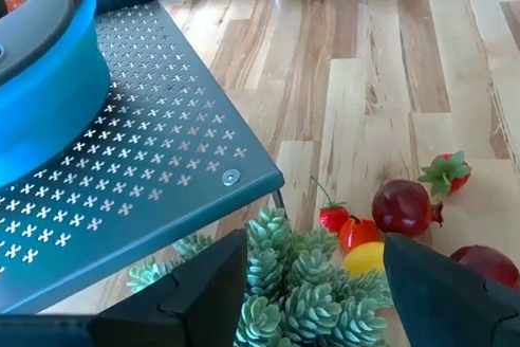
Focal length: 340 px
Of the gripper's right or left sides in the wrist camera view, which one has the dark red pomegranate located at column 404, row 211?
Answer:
right
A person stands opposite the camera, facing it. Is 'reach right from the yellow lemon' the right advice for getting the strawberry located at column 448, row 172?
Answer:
no
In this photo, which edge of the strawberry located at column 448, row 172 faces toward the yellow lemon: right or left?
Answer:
left
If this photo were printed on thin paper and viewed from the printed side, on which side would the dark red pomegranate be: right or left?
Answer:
right
